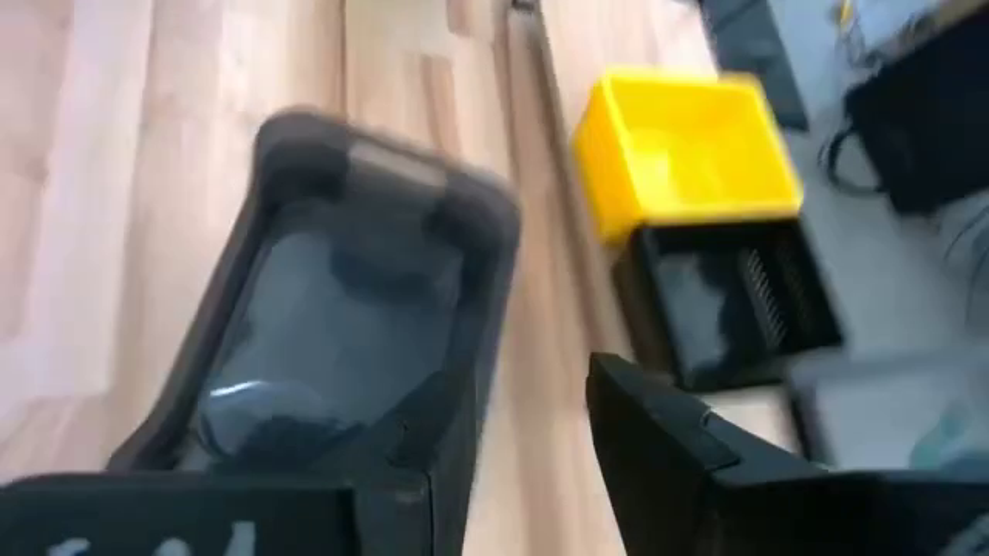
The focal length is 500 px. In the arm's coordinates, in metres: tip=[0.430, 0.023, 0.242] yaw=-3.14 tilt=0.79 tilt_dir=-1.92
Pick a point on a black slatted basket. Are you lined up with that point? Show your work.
Black slatted basket: at (734, 301)
Spot straight below the gripper: (380, 439)
Offset right in the image ≈ 0.270 m
Offset up in the image ≈ 0.111 m
Image right, in the arm's axes = (cos(yaw), sin(yaw)) = (cos(-3.14), sin(-3.14)) = (-1.000, -0.002)
Image up, in the arm's axes = (-sin(yaw), cos(yaw)) = (0.002, -1.000)
Move = offset right × image right + offset up × image up = 0.270 × (-1.000, -0.002) + 0.111 × (0.002, -1.000) = (-0.270, -0.112) m
New position = tip + move = (0.430, 0.023) + (-0.270, -0.112) = (0.160, -0.089) m
Length of the move = √((-0.270)² + (-0.112)²) = 0.292 m
Lined up (within 0.02 m)? 0.292 ≥ 0.02, so no
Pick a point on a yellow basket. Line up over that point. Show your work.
Yellow basket: at (679, 147)
Spot straight below the gripper: (380, 439)
Offset right in the image ≈ 0.223 m
Offset up in the image ≈ 0.240 m
Image right, in the arm's axes = (cos(yaw), sin(yaw)) = (cos(-3.14), sin(-3.14)) = (-1.000, -0.002)
Image up, in the arm's axes = (-sin(yaw), cos(yaw)) = (0.002, -1.000)
Move = offset right × image right + offset up × image up = 0.223 × (-1.000, -0.002) + 0.240 × (0.002, -1.000) = (-0.223, -0.240) m
New position = tip + move = (0.430, 0.023) + (-0.223, -0.240) = (0.207, -0.217) m
Length of the move = √((-0.223)² + (-0.240)²) = 0.328 m
Lined up before moving (within 0.02 m)? 0.328 ≥ 0.02, so no
